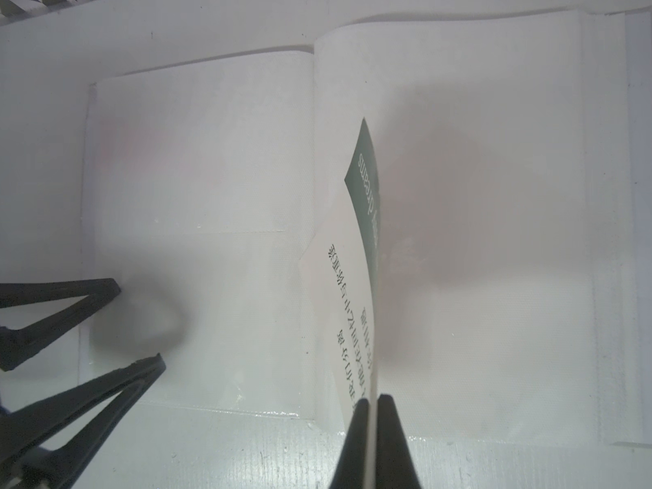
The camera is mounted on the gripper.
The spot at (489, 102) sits 0.178 m from the camera.
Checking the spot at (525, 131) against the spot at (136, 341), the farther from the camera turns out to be the spot at (136, 341).
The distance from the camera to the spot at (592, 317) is 0.154 m.
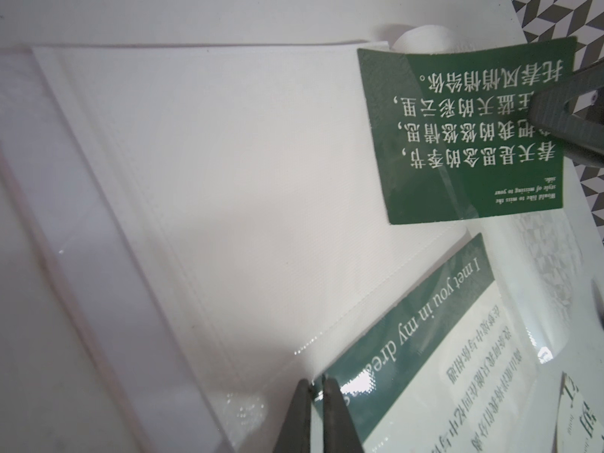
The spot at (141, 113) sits 0.089 m from the camera.
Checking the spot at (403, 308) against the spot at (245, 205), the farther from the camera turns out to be the spot at (403, 308).
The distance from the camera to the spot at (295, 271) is 0.112 m.
